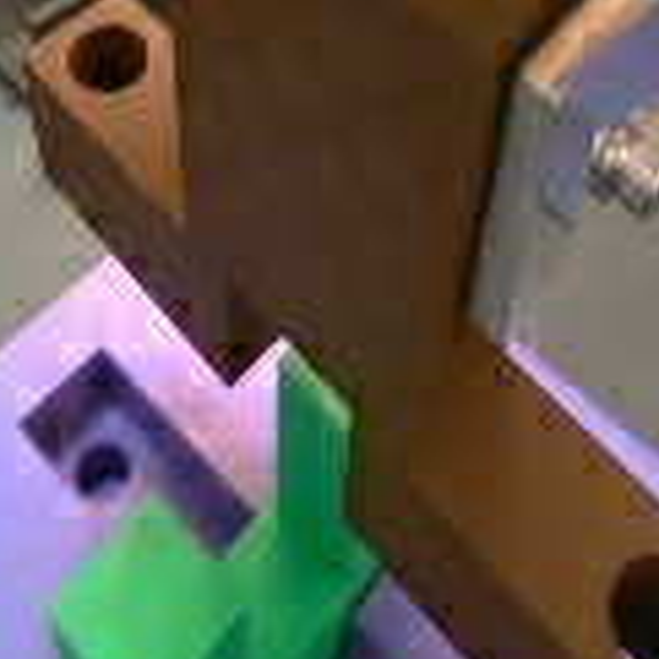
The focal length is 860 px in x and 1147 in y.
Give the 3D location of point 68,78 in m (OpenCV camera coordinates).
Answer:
(-0.064, -0.046, 0.206)

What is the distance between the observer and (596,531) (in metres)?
0.159

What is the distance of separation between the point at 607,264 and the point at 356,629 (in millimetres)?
211

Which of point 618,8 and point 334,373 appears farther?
point 334,373

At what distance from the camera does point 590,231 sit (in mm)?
402

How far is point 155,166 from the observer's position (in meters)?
0.195

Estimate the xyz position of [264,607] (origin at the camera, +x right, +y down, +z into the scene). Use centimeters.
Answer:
(-1.7, 5.5, 22.7)

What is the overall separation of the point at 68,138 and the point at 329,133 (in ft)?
0.331

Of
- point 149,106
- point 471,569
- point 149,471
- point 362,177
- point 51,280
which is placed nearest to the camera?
point 362,177

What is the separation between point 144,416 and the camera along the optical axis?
28.2 cm

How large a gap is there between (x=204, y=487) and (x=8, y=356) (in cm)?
7.3

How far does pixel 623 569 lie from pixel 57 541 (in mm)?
159

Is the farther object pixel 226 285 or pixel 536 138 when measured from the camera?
pixel 226 285

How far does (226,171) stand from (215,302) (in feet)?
0.111

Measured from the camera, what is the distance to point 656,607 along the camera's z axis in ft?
0.547

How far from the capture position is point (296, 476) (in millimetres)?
227

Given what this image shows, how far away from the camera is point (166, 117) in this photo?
0.203 metres

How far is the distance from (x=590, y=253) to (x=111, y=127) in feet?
0.853

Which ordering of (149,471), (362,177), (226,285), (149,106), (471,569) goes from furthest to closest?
(149,471), (149,106), (226,285), (471,569), (362,177)

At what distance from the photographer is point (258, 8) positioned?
5.20 inches

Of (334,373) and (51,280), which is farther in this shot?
(51,280)

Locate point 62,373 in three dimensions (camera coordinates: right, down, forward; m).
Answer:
(-0.087, 0.011, 0.276)

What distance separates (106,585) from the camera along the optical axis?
17.9 centimetres
